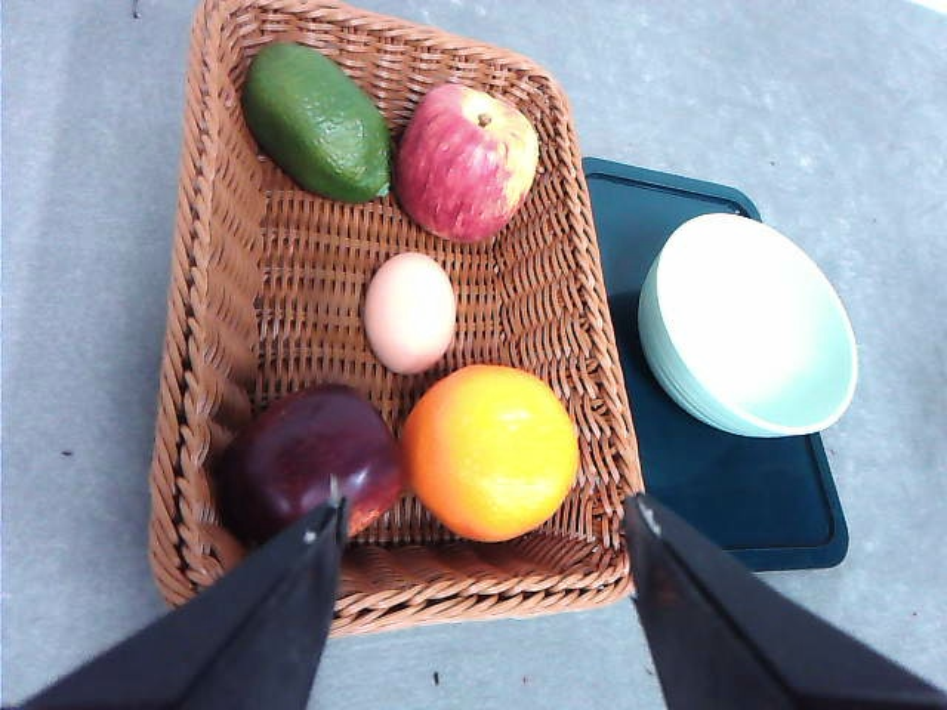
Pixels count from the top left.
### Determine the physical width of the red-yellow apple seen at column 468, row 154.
6.7 cm

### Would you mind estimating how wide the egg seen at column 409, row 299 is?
4.2 cm

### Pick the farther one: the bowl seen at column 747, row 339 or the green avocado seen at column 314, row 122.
the bowl

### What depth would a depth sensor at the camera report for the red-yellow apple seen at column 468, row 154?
31.9 cm

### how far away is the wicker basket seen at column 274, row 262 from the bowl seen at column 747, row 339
29.6 cm

